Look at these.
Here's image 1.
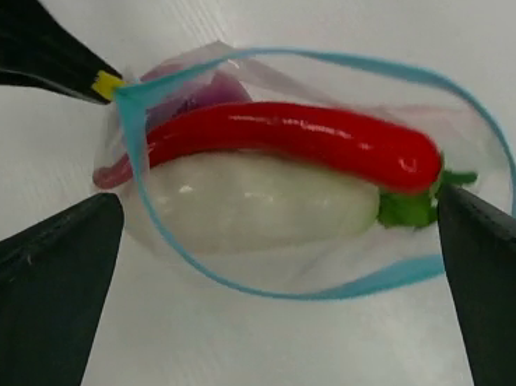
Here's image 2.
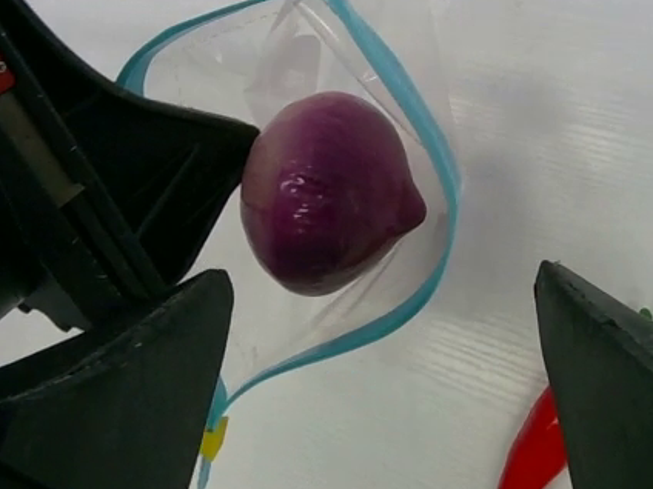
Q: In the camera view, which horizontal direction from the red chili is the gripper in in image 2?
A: Left
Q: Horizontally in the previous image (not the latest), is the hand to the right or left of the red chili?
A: Left
